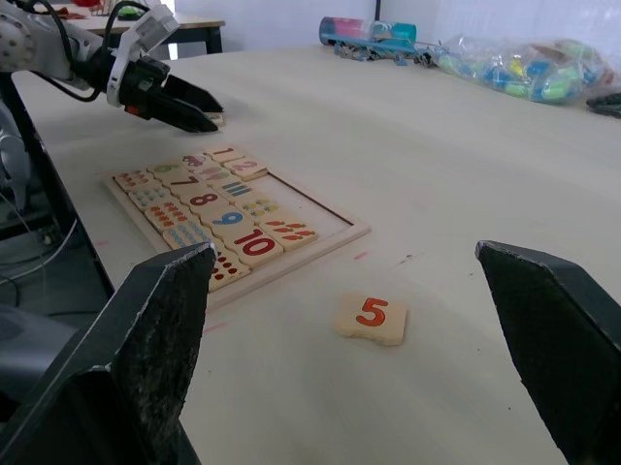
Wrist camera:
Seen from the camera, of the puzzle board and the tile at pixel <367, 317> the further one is the puzzle board.
